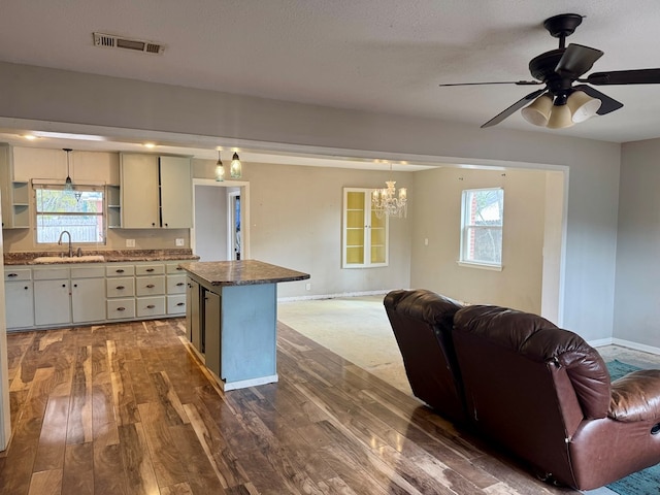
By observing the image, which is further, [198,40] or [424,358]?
[424,358]

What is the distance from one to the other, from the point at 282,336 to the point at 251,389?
1.67 m

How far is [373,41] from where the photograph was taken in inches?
96.6

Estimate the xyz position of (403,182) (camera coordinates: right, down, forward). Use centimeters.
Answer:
(143, -127, 867)

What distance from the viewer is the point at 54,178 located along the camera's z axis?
5980 millimetres

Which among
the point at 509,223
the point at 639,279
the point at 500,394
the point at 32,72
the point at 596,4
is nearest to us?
the point at 596,4

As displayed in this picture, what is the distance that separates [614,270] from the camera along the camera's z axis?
18.0 ft

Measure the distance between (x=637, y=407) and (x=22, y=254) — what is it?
676 cm

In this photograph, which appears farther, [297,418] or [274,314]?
[274,314]

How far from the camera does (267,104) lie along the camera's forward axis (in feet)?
11.9

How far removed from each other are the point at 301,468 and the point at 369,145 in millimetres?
2686

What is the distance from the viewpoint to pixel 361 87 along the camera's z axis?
330 cm

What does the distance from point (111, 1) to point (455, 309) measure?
2.42 meters

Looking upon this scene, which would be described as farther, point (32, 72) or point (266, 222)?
point (266, 222)

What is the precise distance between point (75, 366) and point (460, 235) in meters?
5.79

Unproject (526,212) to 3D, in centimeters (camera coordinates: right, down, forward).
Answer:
(274, -48, 626)

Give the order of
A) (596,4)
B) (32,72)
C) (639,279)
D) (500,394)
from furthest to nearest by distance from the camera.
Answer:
1. (639,279)
2. (32,72)
3. (500,394)
4. (596,4)

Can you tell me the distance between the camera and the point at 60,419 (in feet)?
10.4

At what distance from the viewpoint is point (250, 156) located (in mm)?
6684

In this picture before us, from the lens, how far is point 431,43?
248 cm

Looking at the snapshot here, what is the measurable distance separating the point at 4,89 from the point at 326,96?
85.3 inches

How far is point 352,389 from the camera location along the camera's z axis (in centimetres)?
377

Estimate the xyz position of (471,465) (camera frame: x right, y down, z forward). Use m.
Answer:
(0.82, 1.26, 2.58)
